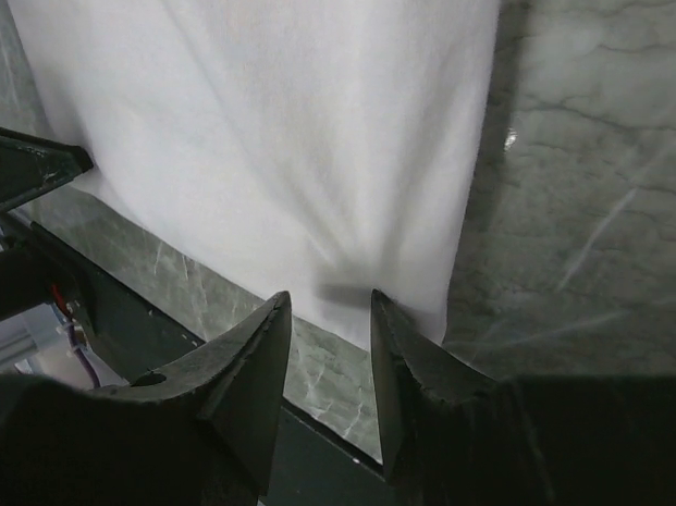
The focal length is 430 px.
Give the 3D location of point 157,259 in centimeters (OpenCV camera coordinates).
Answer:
(-11.3, 0.4, 26.9)

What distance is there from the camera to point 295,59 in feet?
0.372

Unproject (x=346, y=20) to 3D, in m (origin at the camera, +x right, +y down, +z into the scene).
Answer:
(0.002, -0.055, 0.099)

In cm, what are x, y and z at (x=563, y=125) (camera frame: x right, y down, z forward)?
(5.1, -2.9, 9.4)

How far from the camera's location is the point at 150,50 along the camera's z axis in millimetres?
161

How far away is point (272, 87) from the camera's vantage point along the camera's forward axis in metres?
0.122

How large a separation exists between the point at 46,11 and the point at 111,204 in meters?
0.098

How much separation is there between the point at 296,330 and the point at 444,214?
109 mm

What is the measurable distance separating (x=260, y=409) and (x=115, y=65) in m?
0.161

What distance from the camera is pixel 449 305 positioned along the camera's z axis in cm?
13.5

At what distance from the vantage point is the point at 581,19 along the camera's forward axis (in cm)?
8.5

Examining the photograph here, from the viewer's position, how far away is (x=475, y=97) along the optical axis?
0.303 ft

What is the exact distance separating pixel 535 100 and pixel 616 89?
1.6 centimetres

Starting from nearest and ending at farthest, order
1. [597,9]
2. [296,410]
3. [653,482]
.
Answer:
[653,482]
[597,9]
[296,410]

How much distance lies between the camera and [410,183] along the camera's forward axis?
10.8 centimetres

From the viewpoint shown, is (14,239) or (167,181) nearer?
(167,181)

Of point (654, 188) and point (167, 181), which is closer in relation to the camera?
point (654, 188)

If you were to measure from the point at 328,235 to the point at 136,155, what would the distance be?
0.388ft

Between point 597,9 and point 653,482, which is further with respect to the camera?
point 597,9

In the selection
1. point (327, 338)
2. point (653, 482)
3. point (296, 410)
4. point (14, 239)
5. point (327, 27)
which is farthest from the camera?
point (14, 239)

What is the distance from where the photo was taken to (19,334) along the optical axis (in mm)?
717

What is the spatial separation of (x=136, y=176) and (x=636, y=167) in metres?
0.200

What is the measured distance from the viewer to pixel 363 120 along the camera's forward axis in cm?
10.7
